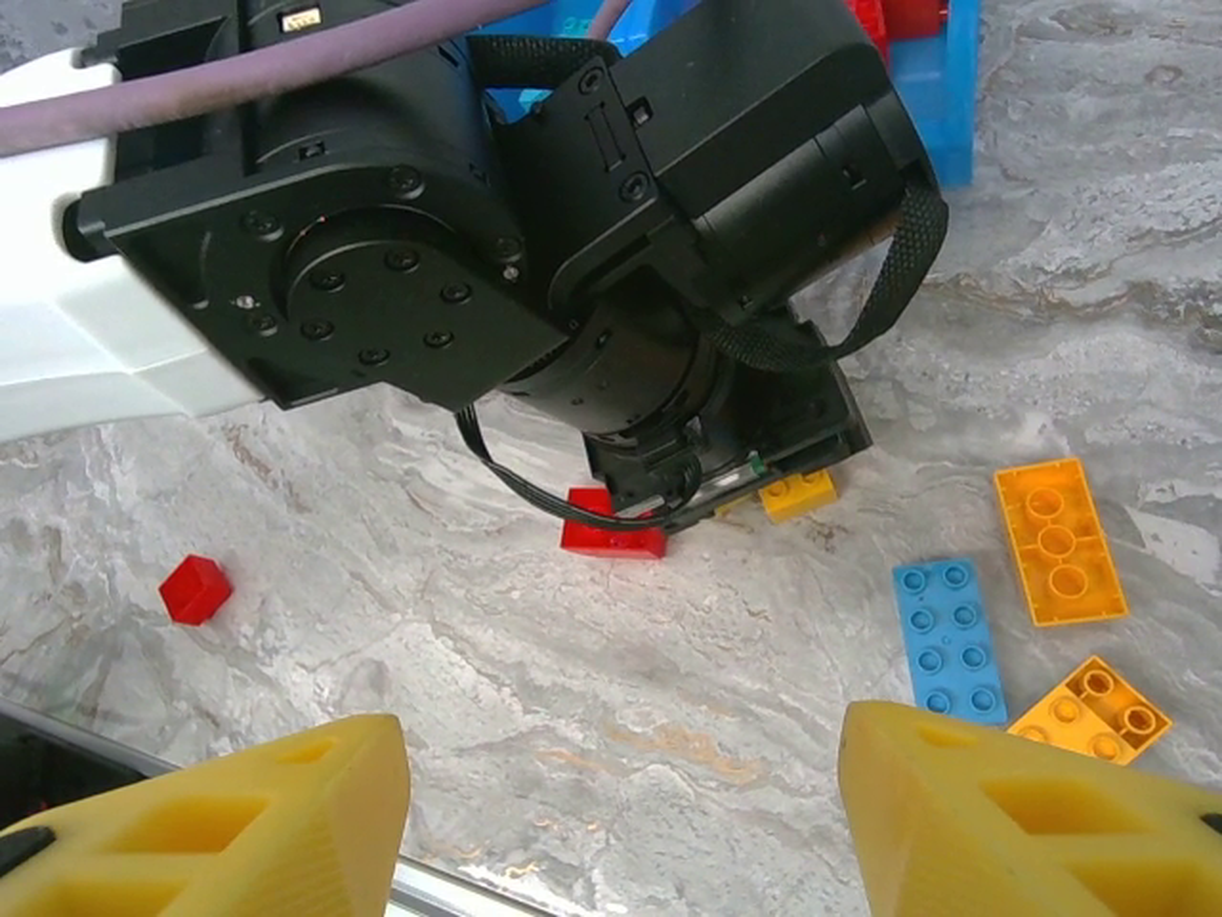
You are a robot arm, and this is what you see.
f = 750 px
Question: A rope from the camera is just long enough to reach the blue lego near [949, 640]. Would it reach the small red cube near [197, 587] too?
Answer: no

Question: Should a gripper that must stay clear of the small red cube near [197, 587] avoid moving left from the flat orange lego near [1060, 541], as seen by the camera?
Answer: yes

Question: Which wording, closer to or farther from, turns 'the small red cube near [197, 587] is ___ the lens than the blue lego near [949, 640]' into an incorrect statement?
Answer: closer to

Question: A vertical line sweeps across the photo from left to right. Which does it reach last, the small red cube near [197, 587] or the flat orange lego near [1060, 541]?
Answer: the flat orange lego

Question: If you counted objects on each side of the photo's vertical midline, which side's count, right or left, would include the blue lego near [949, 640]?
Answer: right

